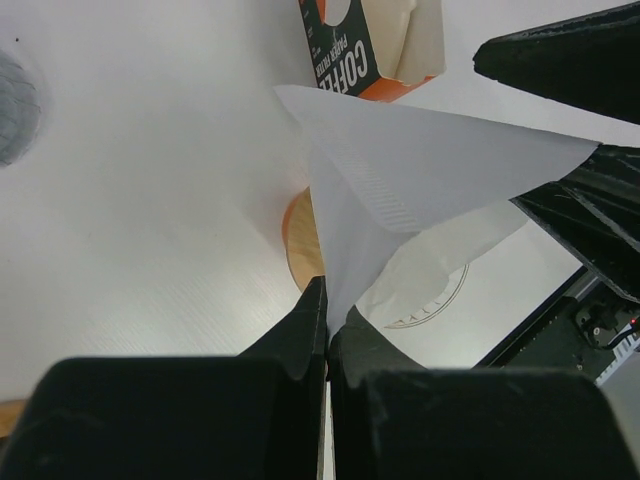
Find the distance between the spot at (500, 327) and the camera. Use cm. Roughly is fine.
49 cm.

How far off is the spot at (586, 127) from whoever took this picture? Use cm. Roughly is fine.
50 cm.

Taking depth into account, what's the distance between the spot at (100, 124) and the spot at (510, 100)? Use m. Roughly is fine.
0.45 m.

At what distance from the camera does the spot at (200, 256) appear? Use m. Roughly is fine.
0.39 m.

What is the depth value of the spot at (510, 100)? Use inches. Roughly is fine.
18 in.

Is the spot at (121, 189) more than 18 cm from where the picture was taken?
Yes.

